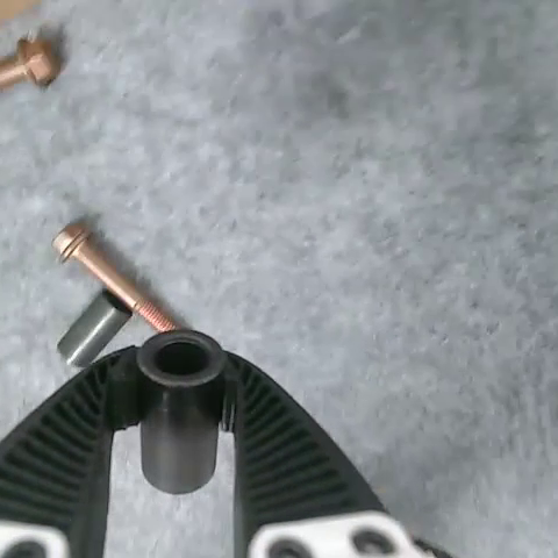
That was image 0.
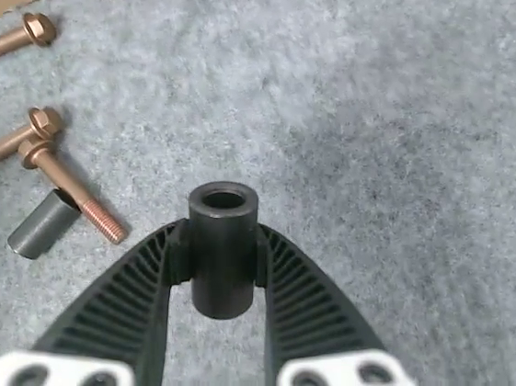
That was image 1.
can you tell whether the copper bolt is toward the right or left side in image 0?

left

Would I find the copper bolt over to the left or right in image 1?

left

